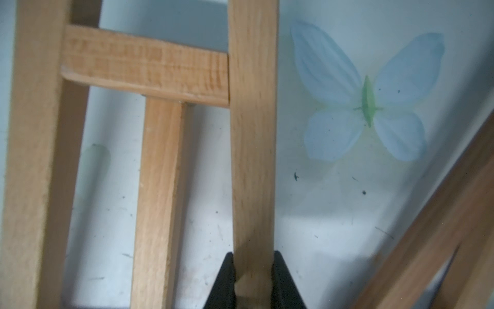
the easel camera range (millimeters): 69
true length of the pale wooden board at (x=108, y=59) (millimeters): 67
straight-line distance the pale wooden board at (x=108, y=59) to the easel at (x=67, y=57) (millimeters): 16
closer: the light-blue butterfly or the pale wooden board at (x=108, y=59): pale wooden board
